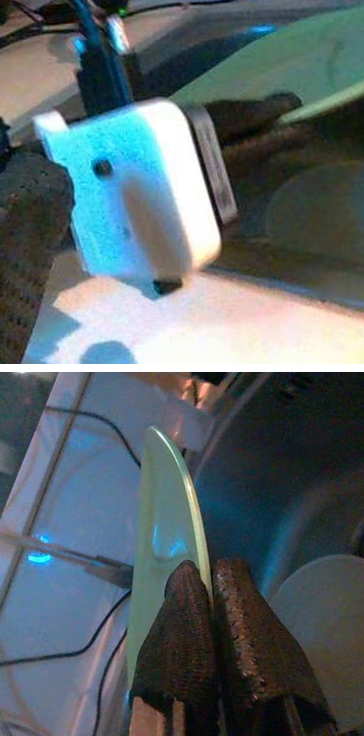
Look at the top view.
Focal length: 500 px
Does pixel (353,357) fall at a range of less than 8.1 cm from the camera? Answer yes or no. no
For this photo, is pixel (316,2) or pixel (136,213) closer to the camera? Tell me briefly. Looks like pixel (136,213).
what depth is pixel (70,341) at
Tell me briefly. That's 23.6 cm.
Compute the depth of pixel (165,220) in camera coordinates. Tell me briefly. The camera is 13.4 cm from pixel (165,220).
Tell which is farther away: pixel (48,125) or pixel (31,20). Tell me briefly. The more distant is pixel (31,20).
